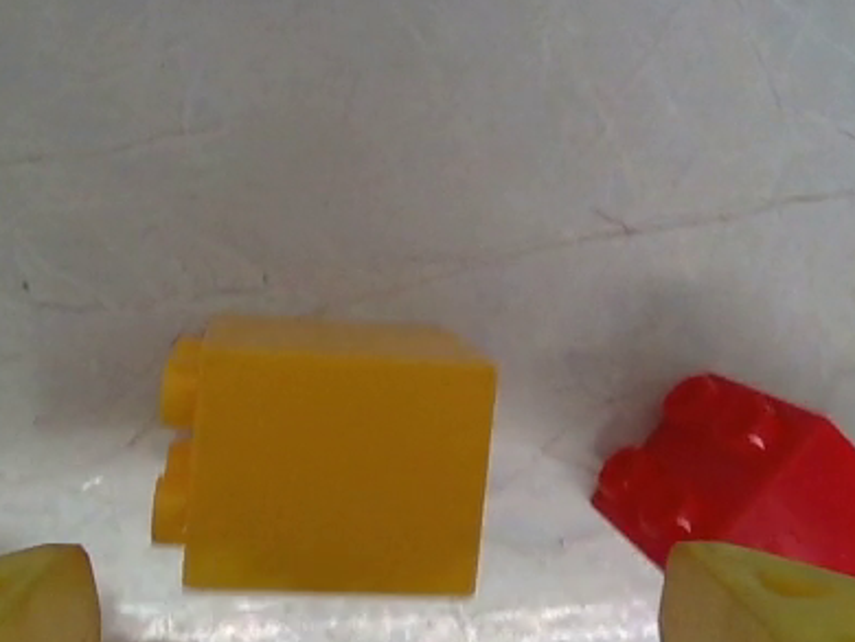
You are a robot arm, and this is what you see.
Should the operator aim the camera further right or left to frame the red lego near 746,469 in the middle?
A) right
B) left

A) right

Which one, the yellow brick near 327,472 or the red lego near 746,469, is not the rightmost of the two?
A) the red lego
B) the yellow brick

B) the yellow brick

